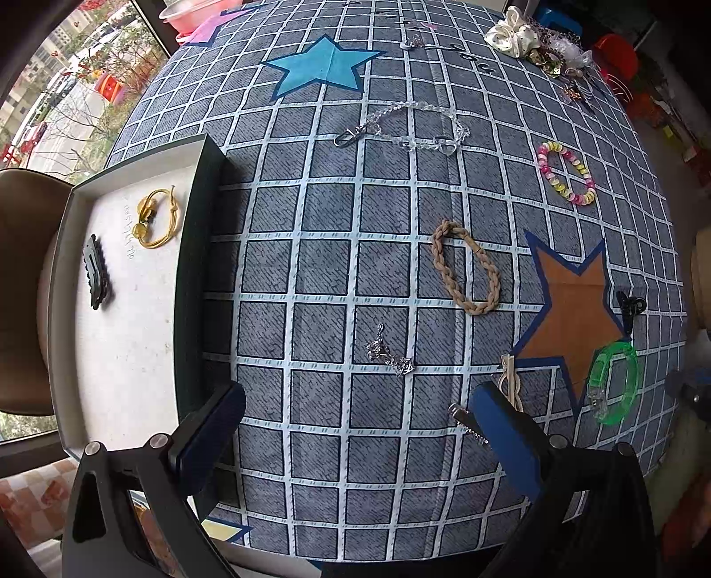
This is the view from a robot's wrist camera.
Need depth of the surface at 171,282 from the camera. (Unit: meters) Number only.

0.175

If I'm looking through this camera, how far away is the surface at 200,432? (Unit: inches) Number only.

2.7

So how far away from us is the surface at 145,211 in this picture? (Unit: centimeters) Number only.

17.4

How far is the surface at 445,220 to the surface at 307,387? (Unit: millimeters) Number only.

144

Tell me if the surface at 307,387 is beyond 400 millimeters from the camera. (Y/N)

N

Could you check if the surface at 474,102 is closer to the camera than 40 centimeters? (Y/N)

Y

